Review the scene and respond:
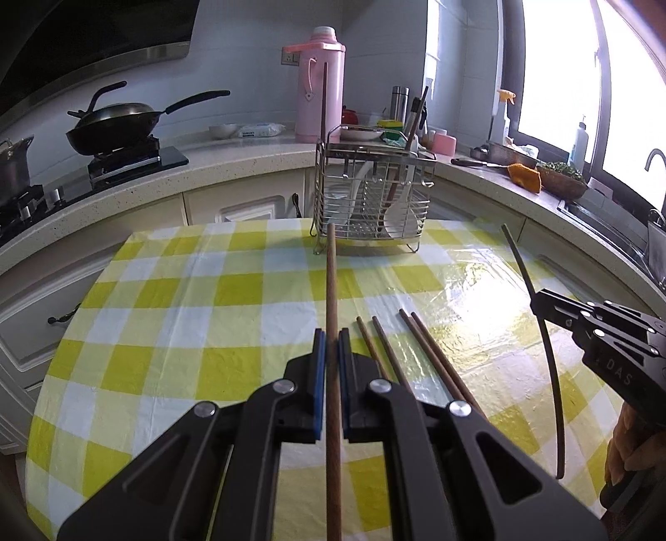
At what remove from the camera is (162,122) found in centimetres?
69.4

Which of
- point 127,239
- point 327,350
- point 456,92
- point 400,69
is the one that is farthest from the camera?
point 456,92

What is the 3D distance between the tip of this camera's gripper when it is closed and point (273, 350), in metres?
0.11

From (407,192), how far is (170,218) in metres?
0.44

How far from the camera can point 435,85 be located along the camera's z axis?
758mm

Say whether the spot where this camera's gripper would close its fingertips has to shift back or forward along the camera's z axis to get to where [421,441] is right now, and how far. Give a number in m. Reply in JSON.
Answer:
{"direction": "back", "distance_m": 0.078}

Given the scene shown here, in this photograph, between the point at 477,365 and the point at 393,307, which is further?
the point at 393,307

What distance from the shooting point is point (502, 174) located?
64.6cm

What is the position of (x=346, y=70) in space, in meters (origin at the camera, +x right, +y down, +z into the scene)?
(0.068, -0.982, 0.955)

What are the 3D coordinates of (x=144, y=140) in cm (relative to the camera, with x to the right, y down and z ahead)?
(-48.7, -34.8, 46.5)

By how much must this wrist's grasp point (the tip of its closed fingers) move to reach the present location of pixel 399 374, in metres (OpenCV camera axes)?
(0.059, 0.052, 0.075)

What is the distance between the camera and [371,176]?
0.30 meters

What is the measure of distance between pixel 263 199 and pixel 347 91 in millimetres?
857

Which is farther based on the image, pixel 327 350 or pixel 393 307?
pixel 393 307

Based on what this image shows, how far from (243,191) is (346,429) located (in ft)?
1.77

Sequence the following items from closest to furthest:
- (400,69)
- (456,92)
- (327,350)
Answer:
(327,350)
(400,69)
(456,92)

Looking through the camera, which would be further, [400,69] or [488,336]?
[400,69]

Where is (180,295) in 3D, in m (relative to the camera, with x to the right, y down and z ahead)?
(-0.182, 0.026, 0.269)

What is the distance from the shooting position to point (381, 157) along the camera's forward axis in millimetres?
273

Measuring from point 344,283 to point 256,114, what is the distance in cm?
98.5

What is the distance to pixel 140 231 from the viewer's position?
398 millimetres

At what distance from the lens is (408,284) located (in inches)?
12.48

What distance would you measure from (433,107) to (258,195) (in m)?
0.80

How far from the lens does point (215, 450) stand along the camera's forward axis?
0.06 metres

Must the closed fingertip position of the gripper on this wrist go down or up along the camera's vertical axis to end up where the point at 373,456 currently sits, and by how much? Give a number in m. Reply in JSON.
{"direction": "down", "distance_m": 0.096}

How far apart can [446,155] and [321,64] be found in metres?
0.49

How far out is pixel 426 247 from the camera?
0.40m
